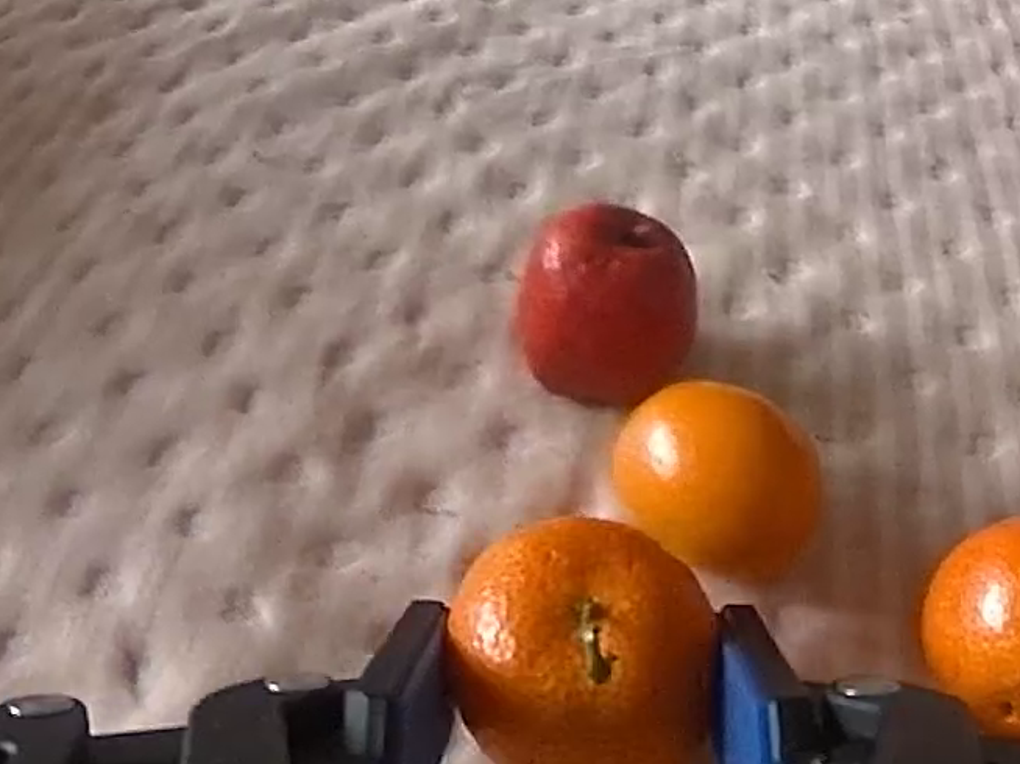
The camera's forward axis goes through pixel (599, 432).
Please provide the camera-relative position of the red apple as an (x, y, z) triple in cm, using the convention x right, y down, z forward.
Answer: (0.4, -1.0, 20.3)
